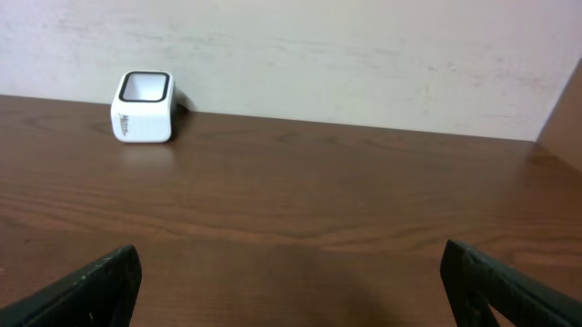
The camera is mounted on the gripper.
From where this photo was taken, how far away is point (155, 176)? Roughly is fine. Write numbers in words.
four hundred five millimetres
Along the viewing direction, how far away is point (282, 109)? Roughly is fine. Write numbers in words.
six hundred three millimetres
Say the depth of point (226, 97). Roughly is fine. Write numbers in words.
five hundred ninety-three millimetres
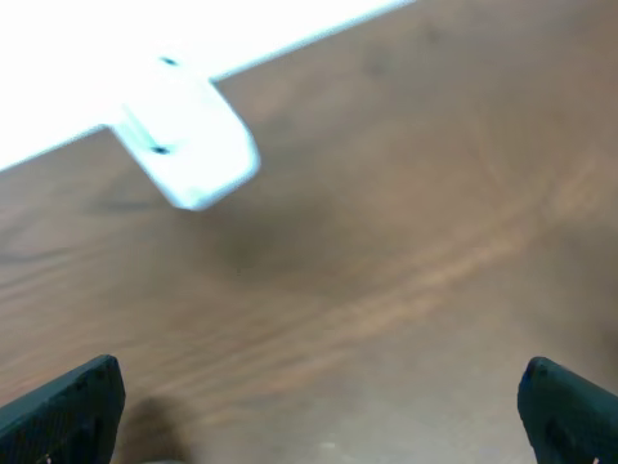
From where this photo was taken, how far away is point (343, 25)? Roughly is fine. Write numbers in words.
five hundred twenty-two millimetres
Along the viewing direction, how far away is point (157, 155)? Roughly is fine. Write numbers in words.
three hundred seventy-four millimetres
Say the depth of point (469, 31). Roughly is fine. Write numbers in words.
five hundred thirty-one millimetres
